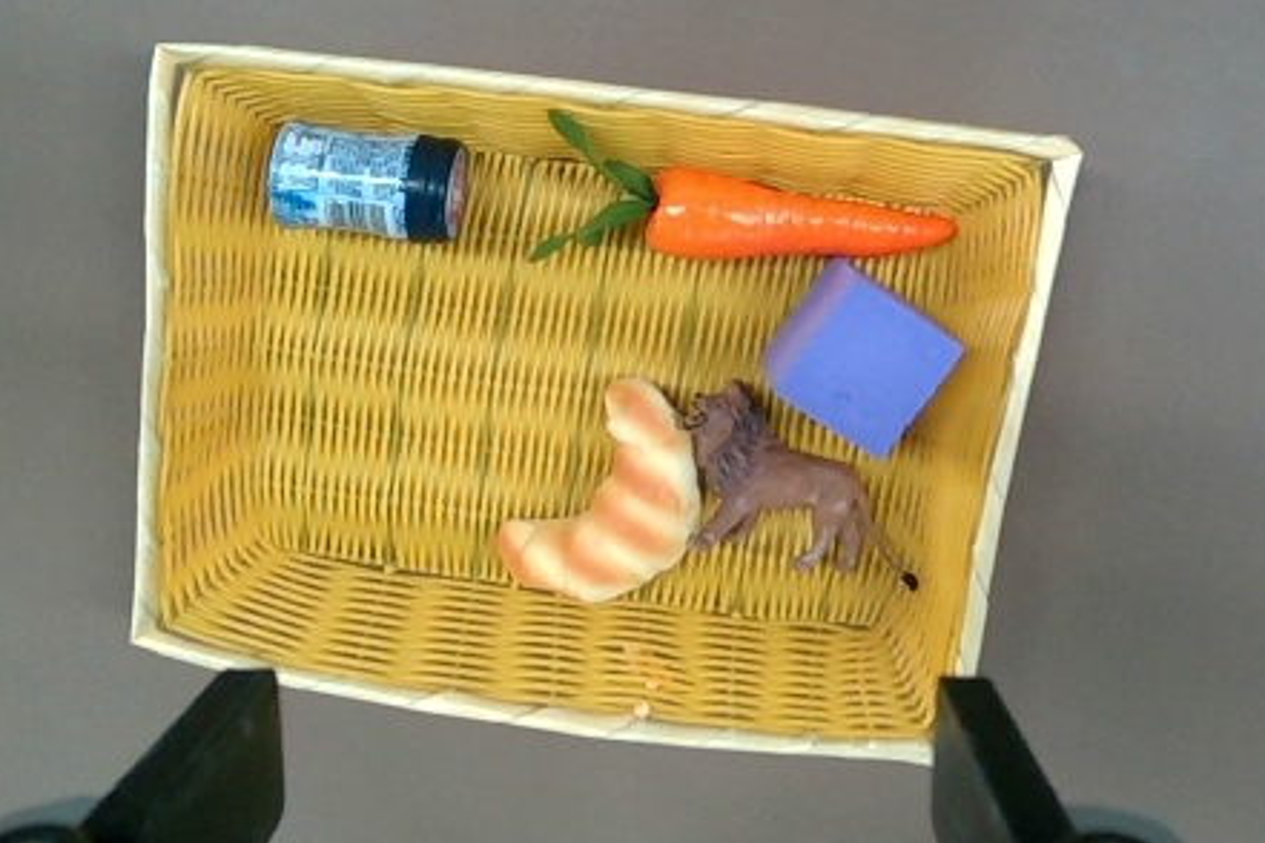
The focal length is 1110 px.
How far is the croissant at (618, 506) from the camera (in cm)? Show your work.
Physical size ≈ 10.0 cm
Opposite edges: (555, 590), (678, 427)
Size in pixels = √((678 - 555)² + (590 - 427)²) = 204 px
Depth = focal length × physical size / size in pixels = 1110 × 10.0 / 204 = 54.4 cm
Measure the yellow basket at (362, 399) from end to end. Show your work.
Physical size ≈ 38.1 cm
Opposite edges: (146, 359), (1010, 456)
Size in pixels = √((1010 - 146)² + (456 - 359)²) = 869 px
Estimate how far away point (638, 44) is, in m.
0.518
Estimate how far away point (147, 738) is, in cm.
58.8
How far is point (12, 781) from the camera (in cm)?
59.4
